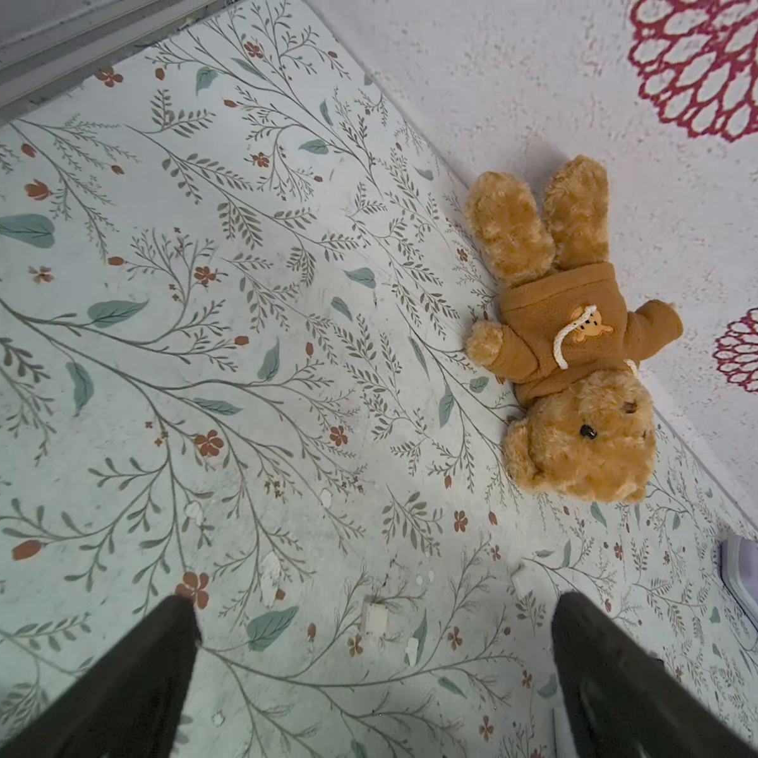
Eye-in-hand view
the bear at (570, 340) distance from fingertips - 36.6 centimetres.
